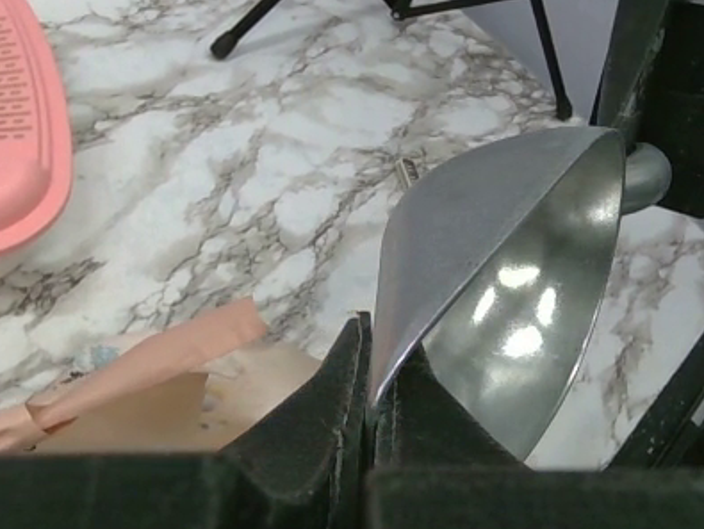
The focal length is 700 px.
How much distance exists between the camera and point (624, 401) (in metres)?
0.607

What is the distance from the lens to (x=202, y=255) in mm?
565

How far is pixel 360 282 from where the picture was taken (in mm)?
594

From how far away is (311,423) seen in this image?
9.2 cm

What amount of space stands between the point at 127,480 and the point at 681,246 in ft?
2.642

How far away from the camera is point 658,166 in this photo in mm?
282

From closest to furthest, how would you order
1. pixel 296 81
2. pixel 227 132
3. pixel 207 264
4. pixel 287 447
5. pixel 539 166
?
pixel 287 447 → pixel 539 166 → pixel 207 264 → pixel 227 132 → pixel 296 81

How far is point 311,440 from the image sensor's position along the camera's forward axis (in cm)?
8.6

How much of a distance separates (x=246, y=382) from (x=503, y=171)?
22.6 centimetres

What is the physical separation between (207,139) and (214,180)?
4.6 centimetres

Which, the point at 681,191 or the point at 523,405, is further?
the point at 681,191

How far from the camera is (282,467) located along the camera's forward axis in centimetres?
7.6

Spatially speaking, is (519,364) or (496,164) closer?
(496,164)

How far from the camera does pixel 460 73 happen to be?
0.796 metres

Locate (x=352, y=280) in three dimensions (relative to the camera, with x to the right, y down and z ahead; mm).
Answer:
(1, 13, 592)

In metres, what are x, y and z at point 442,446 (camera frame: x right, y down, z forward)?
(0.011, 0.021, 0.082)

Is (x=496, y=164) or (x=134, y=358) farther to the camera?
(x=134, y=358)

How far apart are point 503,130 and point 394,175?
165 mm

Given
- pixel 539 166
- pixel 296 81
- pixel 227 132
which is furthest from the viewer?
pixel 296 81

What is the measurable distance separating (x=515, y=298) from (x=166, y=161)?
0.470 m

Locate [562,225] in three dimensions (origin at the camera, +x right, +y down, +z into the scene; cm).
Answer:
(5.9, -1.1, 19.2)

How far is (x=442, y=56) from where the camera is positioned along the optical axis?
2.634ft

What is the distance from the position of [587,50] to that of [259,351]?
65.6 centimetres
